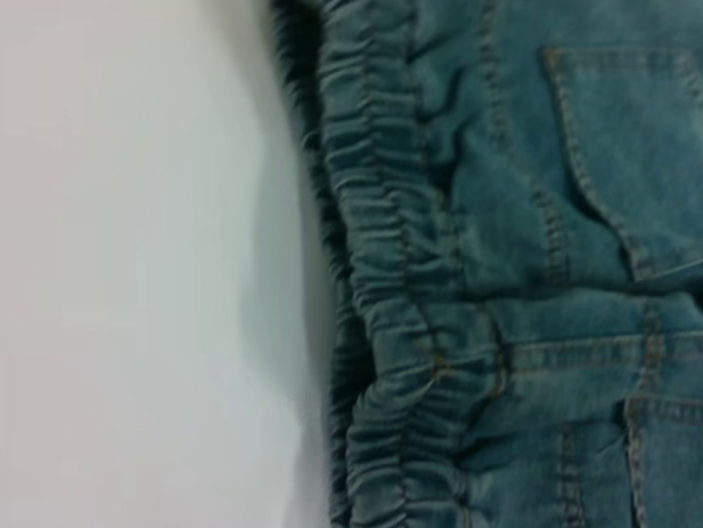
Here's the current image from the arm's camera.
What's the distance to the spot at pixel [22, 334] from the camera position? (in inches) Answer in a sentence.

The spot at pixel [22, 334] appears at a camera distance of 7.3 in.

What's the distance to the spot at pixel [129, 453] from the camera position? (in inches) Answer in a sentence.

The spot at pixel [129, 453] appears at a camera distance of 7.7 in.

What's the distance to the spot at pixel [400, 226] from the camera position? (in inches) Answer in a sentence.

The spot at pixel [400, 226] appears at a camera distance of 9.1 in.

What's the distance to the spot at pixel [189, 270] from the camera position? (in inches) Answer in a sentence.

The spot at pixel [189, 270] appears at a camera distance of 8.4 in.

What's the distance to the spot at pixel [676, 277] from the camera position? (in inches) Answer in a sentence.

The spot at pixel [676, 277] appears at a camera distance of 12.7 in.

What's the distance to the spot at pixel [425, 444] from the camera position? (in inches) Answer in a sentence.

The spot at pixel [425, 444] appears at a camera distance of 8.9 in.

